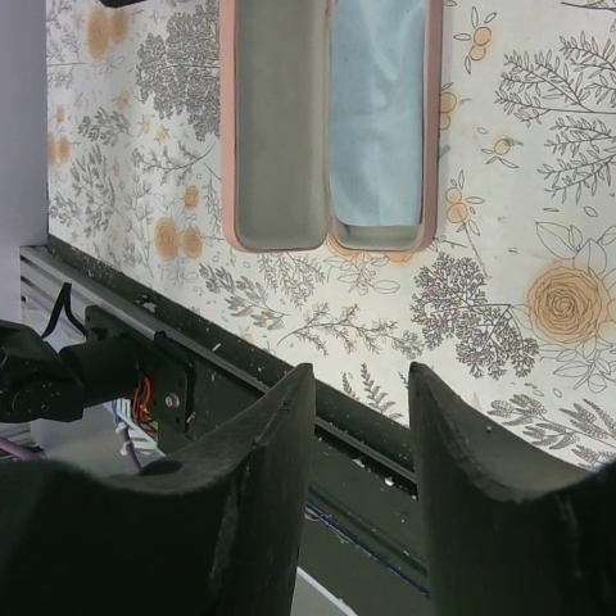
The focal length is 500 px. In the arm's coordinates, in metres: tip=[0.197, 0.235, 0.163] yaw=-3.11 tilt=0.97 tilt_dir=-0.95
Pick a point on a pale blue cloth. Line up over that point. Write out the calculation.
Pale blue cloth: at (377, 35)
Going straight down, the gripper lands at: (540, 324)
Error right in the image: about -0.091 m
Error up in the image: about 0.163 m
Image right, in the arm's axes = (cos(yaw), sin(yaw)) = (cos(-3.11), sin(-3.11)) = (-1.000, -0.032)
Image up, in the arm's axes = (-sin(yaw), cos(yaw)) = (0.032, -1.000)
Move = error right * image right + error up * image up = -0.091 * (-1.000, -0.032) + 0.163 * (0.032, -1.000) = (0.096, -0.160) m
Target = tip + move = (0.197, 0.235) + (0.096, -0.160) = (0.293, 0.075) m
Distance to move = sqrt(0.096^2 + (-0.160)^2) = 0.187 m
Lined up already (within 0.02 m)? 0.187 >= 0.02, so no
